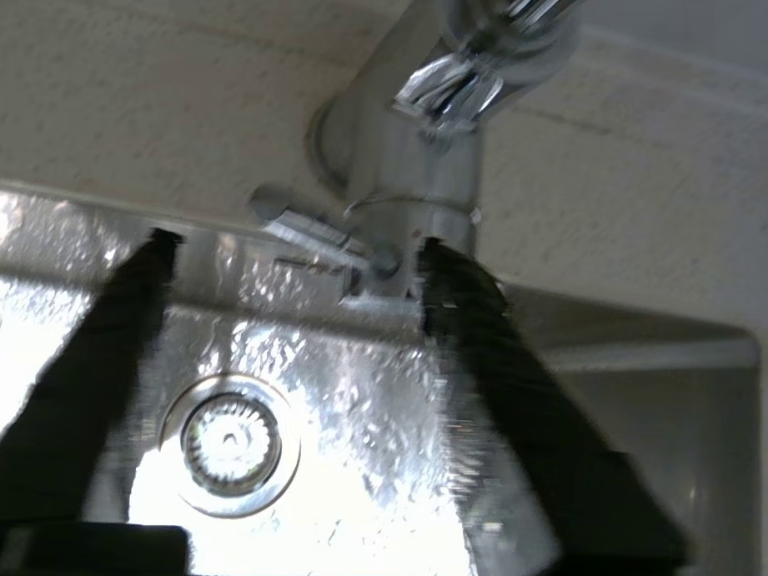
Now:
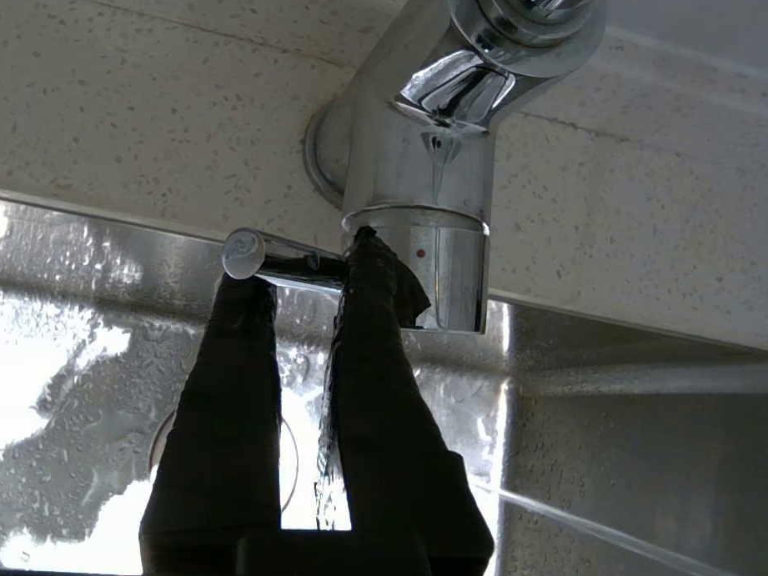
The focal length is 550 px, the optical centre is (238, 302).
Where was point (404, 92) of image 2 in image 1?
[401, 93]
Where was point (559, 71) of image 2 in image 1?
[539, 76]
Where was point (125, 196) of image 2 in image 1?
[143, 189]
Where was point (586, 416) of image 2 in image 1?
[575, 393]
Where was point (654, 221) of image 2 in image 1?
[634, 207]
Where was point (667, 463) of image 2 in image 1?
[649, 434]
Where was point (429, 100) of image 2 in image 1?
[423, 101]
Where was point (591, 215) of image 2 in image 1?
[576, 202]
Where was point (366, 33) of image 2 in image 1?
[365, 34]
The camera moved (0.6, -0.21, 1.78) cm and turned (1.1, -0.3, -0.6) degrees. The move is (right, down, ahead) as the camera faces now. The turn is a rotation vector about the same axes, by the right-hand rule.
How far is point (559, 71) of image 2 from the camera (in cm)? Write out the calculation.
Match in image 1: (539, 76)
Lens distortion: small
Corrected for the turn = (539, 76) rotated by (-1.1, 0.3, 0.6) degrees = (543, 91)
Parallax in y = 91 - 71 = 20 px
Pixels from centre = 91 - 302 = -211 px
Depth = (focal length * move down - pixels from centre * move ahead) / parallax = (550 * (-0.21) - (-211) * 1.78) / 20 = (-115.5 - (-375.58)) / 20 = 260.08 / 20 = 13.0 cm
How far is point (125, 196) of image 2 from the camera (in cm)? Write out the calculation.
Match in image 1: (143, 189)
Lens distortion: small
Corrected for the turn = (143, 189) rotated by (-1.1, 0.3, 0.6) degrees = (147, 199)
Parallax in x = 147 - 125 = 22 px
Pixels from centre = 147 - 238 = -91 px
Depth = (focal length * move right - pixels from centre * move ahead) / parallax = (550 * 0.6 - (-91) * 1.78) / 22 = (330 - (-161.98)) / 22 = 491.98 / 22 = 22.4 cm
